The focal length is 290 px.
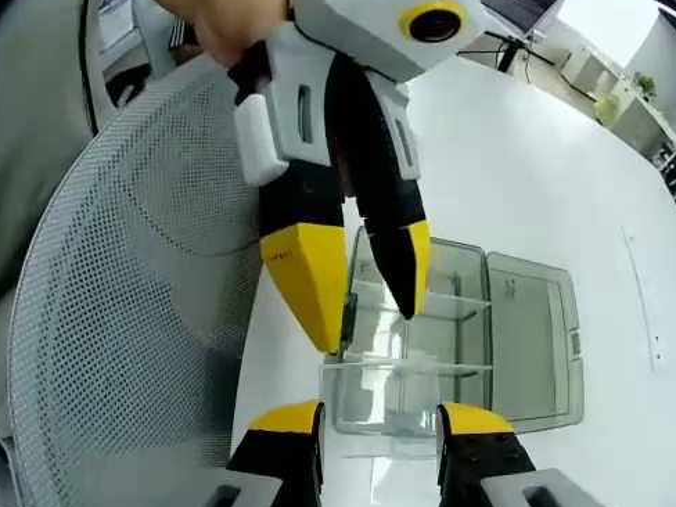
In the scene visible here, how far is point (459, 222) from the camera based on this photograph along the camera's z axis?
308 mm

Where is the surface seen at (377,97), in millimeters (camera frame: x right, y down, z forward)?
(17, -77, 128)

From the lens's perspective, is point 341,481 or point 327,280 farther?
point 341,481

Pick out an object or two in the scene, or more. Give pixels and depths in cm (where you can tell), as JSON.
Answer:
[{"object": "clear divider plate", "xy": [383, 388]}, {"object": "white table", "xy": [528, 159], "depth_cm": 39.0}, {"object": "clear compartment box", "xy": [456, 301]}, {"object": "white mesh chair", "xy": [112, 353]}]

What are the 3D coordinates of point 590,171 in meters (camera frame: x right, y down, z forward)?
(0.514, -0.187, 0.420)

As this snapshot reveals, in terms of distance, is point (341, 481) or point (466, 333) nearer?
point (341, 481)

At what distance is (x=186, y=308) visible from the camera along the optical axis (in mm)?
231

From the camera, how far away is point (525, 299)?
0.24m

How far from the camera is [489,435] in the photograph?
6.7 centimetres

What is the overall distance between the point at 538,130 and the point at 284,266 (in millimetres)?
602

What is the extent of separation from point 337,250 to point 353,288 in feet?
0.41

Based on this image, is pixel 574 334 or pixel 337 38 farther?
pixel 574 334

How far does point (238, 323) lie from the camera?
261 mm

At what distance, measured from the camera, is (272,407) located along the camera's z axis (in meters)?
0.21

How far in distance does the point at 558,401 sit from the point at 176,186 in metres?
0.41

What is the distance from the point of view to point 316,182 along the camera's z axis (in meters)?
0.09

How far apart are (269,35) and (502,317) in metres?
0.27

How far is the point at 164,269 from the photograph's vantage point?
21.7 centimetres
